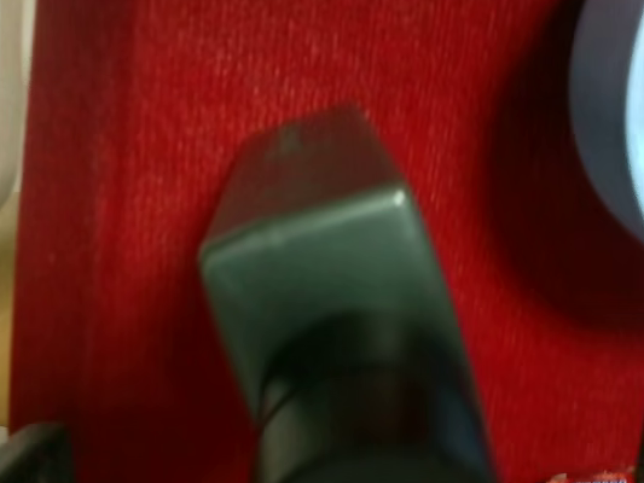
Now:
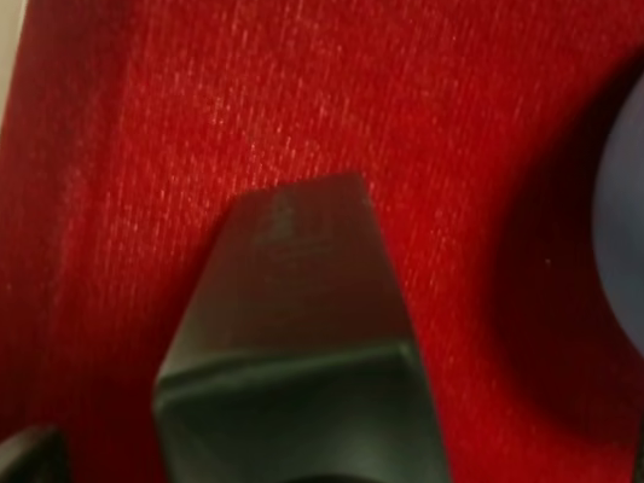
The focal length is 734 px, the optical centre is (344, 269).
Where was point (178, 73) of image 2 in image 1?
[181, 31]
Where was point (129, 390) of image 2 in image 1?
[173, 332]
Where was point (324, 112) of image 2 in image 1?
[316, 50]
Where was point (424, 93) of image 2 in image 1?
[404, 20]
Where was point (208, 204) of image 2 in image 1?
[222, 150]
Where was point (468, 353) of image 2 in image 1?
[475, 260]
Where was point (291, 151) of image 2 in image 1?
[290, 90]
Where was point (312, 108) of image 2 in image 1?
[304, 47]
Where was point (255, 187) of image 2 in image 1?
[262, 129]
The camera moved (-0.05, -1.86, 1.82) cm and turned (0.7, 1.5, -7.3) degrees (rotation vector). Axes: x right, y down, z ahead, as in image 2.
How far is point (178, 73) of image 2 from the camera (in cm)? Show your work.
In image 1: (181, 31)
Lens distortion: small
With the camera's turn undone = (181, 31) rotated by (-0.7, -1.5, 7.3) degrees = (193, 20)
Disparity in y = 20 - 73 = -53 px
Pixels from centre = 20 - 269 = -249 px
Depth = (focal length * move down - pixels from centre * move ahead) / disparity = (734 * (-1.86) - (-249) * 1.82) / (-53) = (-1365.24 - (-453.18)) / (-53) = -912.06 / (-53) = 17.2 cm
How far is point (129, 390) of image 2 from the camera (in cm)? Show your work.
In image 1: (173, 332)
Lens distortion: small
With the camera's turn undone = (173, 332) rotated by (-0.7, -1.5, 7.3) degrees = (145, 318)
Disparity in y = 318 - 390 = -72 px
Pixels from centre = 318 - 269 = 49 px
Depth = (focal length * move down - pixels from centre * move ahead) / disparity = (734 * (-1.86) - 49 * 1.82) / (-72) = (-1365.24 - 89.18) / (-72) = -1454.42 / (-72) = 20.2 cm
